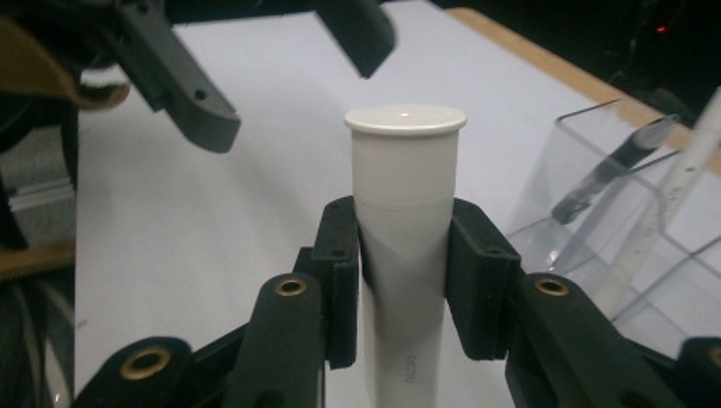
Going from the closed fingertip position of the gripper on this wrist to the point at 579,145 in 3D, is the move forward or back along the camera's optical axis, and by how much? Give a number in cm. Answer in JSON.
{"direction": "forward", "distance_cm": 7.2}

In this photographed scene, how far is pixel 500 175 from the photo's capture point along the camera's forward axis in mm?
317

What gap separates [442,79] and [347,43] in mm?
299

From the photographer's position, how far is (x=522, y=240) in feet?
0.797

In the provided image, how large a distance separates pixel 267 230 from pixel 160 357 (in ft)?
0.684

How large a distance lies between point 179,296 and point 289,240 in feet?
0.246

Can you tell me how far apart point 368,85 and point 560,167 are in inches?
10.09

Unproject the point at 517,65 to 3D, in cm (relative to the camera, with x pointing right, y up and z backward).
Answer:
(20.1, 17.7, -47.0)

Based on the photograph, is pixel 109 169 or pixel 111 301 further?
pixel 109 169

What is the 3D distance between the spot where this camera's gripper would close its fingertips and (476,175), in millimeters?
223

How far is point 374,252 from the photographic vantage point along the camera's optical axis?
90mm

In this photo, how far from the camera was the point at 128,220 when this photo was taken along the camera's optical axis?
25.5 cm

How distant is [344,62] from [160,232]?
292 mm

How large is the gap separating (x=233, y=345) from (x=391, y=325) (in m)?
0.043

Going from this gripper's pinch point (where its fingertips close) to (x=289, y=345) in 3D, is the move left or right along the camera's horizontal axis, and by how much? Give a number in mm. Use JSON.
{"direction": "left", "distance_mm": 19}

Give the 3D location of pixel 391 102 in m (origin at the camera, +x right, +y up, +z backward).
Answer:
(0.033, 0.106, -0.386)

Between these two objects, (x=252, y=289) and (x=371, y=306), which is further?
(x=252, y=289)

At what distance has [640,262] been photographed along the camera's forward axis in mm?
175

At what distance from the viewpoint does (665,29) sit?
166.1 centimetres

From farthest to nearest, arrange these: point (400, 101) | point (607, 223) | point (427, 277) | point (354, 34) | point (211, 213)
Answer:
1. point (400, 101)
2. point (211, 213)
3. point (607, 223)
4. point (354, 34)
5. point (427, 277)

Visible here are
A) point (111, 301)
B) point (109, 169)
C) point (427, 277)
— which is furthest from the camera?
point (109, 169)

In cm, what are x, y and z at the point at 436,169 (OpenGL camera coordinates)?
(1.7, 0.8, -8.1)

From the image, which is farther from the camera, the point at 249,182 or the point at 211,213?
the point at 249,182

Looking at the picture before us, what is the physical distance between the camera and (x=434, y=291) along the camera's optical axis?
0.090 m

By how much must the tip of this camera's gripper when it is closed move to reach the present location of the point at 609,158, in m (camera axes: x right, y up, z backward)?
(0.108, 0.028, -0.060)

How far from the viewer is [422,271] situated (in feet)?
0.287

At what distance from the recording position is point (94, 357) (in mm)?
191
